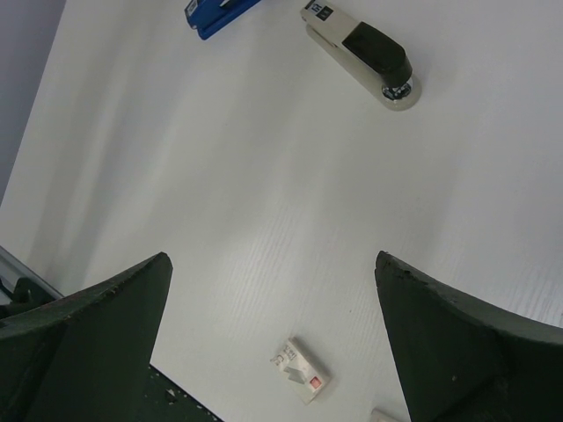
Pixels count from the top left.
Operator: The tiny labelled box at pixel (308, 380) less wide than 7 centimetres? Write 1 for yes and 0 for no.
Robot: 1
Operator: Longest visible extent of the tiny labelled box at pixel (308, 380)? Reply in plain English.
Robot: close to 5.2 centimetres
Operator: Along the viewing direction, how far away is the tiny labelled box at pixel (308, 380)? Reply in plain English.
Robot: Its depth is about 31.8 centimetres.
